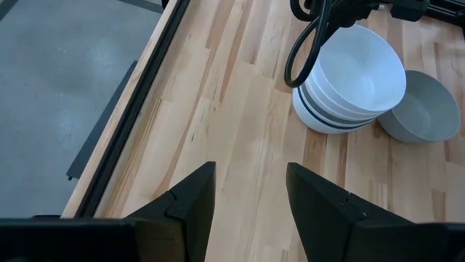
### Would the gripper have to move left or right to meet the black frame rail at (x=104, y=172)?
left

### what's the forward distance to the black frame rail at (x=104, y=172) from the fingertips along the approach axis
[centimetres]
23.9

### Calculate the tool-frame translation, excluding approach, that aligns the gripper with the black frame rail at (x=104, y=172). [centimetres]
left by 22.2, down by 13.4

